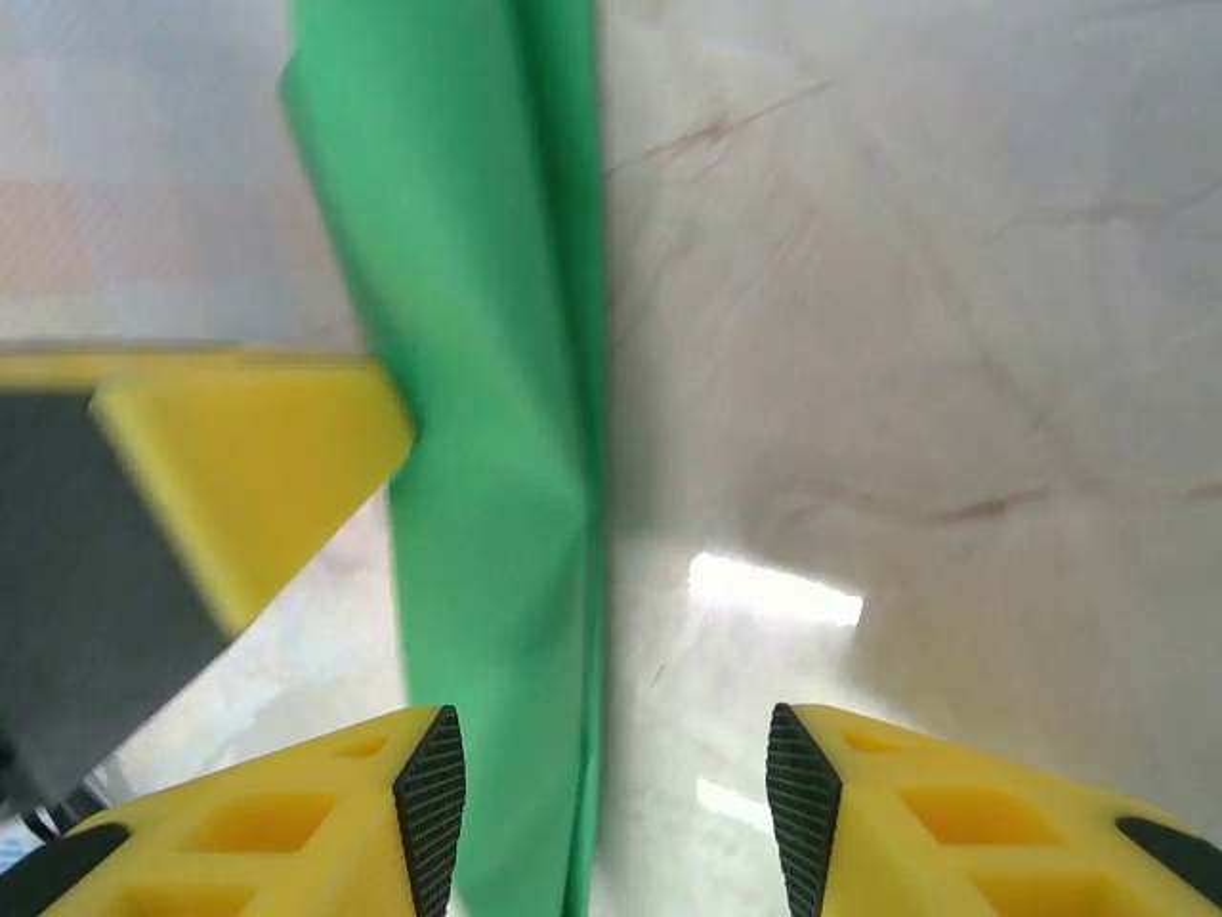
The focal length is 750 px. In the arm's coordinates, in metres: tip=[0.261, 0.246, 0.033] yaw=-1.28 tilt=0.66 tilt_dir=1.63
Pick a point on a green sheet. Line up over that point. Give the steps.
Green sheet: at (480, 381)
Spot straight below the gripper: (719, 648)
Error right in the image: about -0.033 m
Error up in the image: about 0.039 m
Image right, in the arm's axes = (cos(yaw), sin(yaw)) = (cos(-1.28), sin(-1.28)) = (0.287, -0.958)
Image up, in the arm's axes = (-sin(yaw), cos(yaw)) = (0.958, 0.287)
Move = error right * image right + error up * image up = -0.033 * (0.287, -0.958) + 0.039 * (0.958, 0.287) = (0.028, 0.043) m
New position = tip + move = (0.261, 0.246) + (0.028, 0.043) = (0.289, 0.289) m
Length of the move = sqrt(0.028^2 + 0.043^2) = 0.051 m
Lined up already (within 0.02 m)? 0.051 >= 0.02, so no
